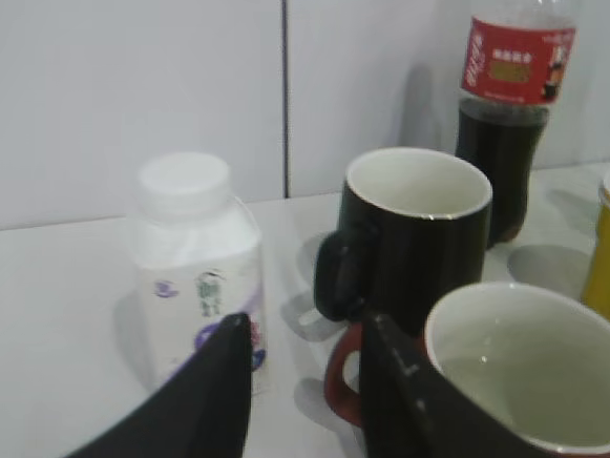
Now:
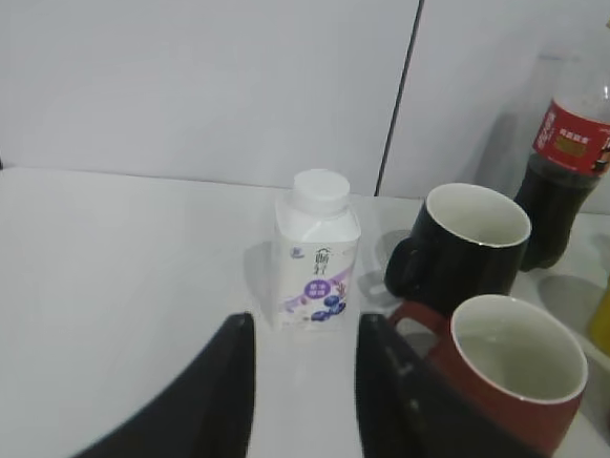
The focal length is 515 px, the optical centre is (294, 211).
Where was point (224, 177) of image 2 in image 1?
[78, 213]
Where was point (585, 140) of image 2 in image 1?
[527, 57]
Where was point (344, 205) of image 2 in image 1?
[226, 197]
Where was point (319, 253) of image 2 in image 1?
[202, 282]
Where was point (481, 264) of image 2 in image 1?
[440, 246]
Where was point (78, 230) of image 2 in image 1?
out of view
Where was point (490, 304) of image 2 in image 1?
[475, 298]
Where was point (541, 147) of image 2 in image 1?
[473, 84]
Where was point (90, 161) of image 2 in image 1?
out of view
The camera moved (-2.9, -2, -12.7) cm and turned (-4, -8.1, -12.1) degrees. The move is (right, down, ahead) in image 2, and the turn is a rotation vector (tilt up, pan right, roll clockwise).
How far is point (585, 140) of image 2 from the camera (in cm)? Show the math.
Same point in image 1: (527, 57)
Lens distortion: small
Corrected for the turn = (527, 57) rotated by (4, 8.1, 12.1) degrees = (663, 69)
Shift in x = 663 − 585 = 78 px
Pixels from centre = 663 − 294 = 369 px
Depth = (focal length × move right − pixels from centre × move ahead) ÷ shift = (515 × (-2.9) − 369 × (-12.7)) ÷ 78 = (-1493.5 − (-4686.3)) ÷ 78 = 3192.8 ÷ 78 = 40.9 cm
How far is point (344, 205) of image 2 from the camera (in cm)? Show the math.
Same point in image 1: (226, 197)
Lens distortion: small
Corrected for the turn = (226, 197) rotated by (4, 8.1, 12.1) degrees = (307, 155)
Shift in y = 155 − 205 = -50 px
Pixels from centre = 155 − 211 = -56 px
Depth = (focal length × move down − pixels from centre × move ahead) ÷ shift = (515 × (-2) − (-56) × (-12.7)) ÷ (-50) = (-1030 − 711.2) ÷ (-50) = -1741.2 ÷ (-50) = 34.8 cm
